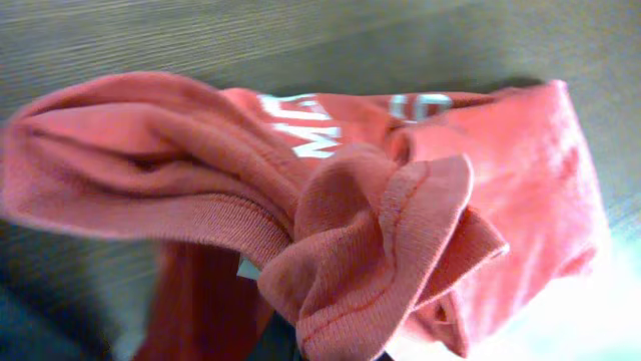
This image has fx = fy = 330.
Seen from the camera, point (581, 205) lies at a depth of 27cm.
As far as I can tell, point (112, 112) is 17cm from the camera.
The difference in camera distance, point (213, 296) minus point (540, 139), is -9cm.
